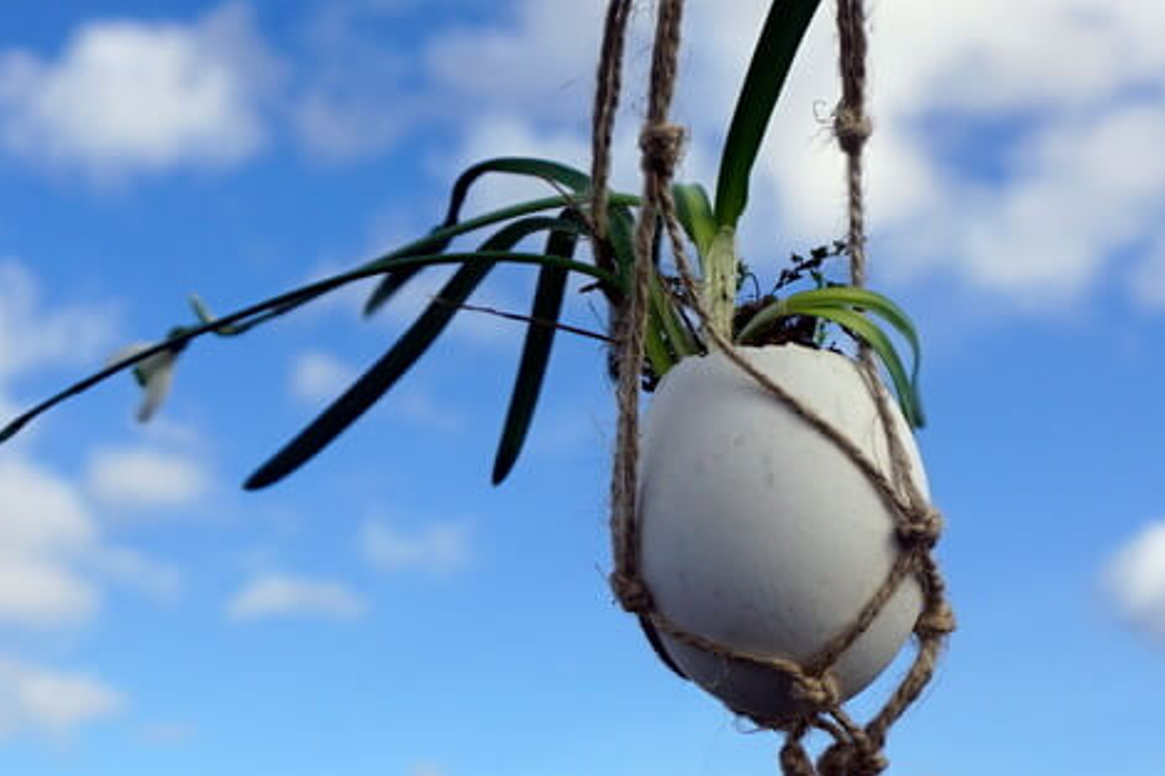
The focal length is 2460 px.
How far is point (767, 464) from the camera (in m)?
0.336
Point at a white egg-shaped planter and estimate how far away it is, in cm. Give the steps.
Position in the image: (772, 524)
Edge pixels: (752, 350), (791, 717)
Apparent span = sqrt((791 - 752)**2 + (717 - 350)**2) = 369 px
Real span ~ 5.1 cm
Depth = focal length * real span / apparent span = 2460 * 5.1 / 369 = 34.0 cm
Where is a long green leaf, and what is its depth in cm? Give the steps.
Position in the image: (402, 350)
Edge pixels: (246, 489), (549, 219)
Apparent span = sqrt((549 - 246)**2 + (489 - 219)**2) = 406 px
Real span ~ 6.4 cm
Depth = focal length * real span / apparent span = 2460 * 6.4 / 406 = 38.8 cm
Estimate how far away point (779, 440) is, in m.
0.338
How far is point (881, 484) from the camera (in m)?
0.340
